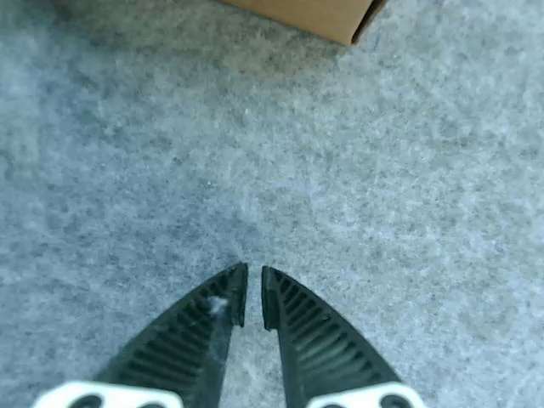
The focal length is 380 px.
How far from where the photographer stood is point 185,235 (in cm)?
13.1

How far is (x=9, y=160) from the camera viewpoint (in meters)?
0.128

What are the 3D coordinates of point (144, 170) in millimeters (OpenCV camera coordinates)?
(-48, -12, 132)

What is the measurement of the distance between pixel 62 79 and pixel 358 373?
13.1cm

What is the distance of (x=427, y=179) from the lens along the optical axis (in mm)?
143

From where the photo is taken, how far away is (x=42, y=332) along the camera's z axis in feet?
0.403

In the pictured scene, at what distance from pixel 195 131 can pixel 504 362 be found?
14.0 cm

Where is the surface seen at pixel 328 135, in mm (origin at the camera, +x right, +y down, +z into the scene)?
(17, -25, 140)

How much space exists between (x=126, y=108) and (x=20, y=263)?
0.201 feet

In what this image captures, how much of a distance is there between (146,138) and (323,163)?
63 mm

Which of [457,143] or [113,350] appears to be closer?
[113,350]

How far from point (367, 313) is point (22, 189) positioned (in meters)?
0.125

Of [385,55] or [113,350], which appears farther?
[385,55]

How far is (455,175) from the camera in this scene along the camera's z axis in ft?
0.475

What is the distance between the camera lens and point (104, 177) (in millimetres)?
130

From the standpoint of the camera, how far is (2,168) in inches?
5.02

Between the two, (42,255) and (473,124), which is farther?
(473,124)

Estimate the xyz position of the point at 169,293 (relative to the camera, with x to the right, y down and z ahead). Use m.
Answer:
(-0.038, 0.030, 0.129)

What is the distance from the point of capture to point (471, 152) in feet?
0.480

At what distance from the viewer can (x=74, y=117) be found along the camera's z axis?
0.432 feet

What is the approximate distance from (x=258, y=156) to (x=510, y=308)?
108 millimetres
